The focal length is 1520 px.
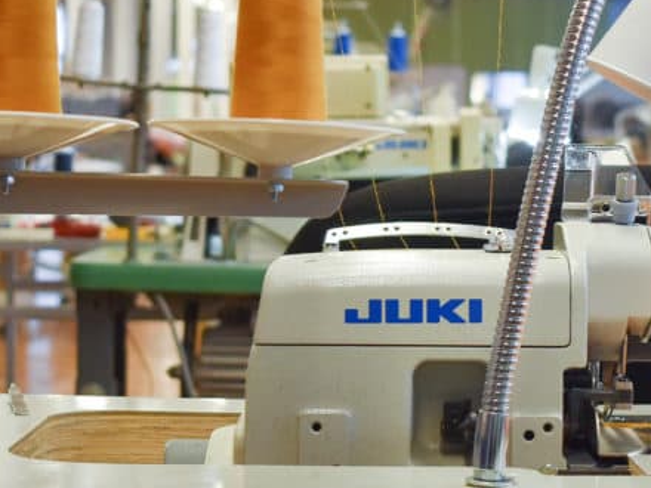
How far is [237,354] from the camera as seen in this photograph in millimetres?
3487

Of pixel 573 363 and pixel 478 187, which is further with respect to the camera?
pixel 478 187

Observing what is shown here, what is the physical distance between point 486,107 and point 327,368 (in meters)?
5.32

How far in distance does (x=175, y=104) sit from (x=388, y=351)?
11897mm

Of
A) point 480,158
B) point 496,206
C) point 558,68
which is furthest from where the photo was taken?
point 480,158

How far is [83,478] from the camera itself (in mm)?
1206

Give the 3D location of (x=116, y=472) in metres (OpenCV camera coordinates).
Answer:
(-0.16, 0.18, 1.23)

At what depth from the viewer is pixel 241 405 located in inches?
66.5

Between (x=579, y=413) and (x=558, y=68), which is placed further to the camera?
(x=579, y=413)

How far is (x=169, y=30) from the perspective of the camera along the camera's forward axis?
14.9 m

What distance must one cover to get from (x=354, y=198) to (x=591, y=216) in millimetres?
656

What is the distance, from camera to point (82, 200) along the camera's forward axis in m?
1.24

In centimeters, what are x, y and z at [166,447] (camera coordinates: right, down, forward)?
(-15, 19, 144)

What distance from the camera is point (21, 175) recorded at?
1.22 metres

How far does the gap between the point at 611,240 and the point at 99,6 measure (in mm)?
3578

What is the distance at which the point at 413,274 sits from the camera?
1.28m

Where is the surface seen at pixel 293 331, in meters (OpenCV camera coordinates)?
(-0.03, 0.07, 1.28)

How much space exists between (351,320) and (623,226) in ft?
0.94

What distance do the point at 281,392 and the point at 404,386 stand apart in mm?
103

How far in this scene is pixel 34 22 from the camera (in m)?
1.34

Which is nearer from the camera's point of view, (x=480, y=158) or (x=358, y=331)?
(x=358, y=331)

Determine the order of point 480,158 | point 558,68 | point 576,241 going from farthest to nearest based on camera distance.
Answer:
point 480,158 → point 576,241 → point 558,68

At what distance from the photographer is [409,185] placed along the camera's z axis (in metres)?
1.97
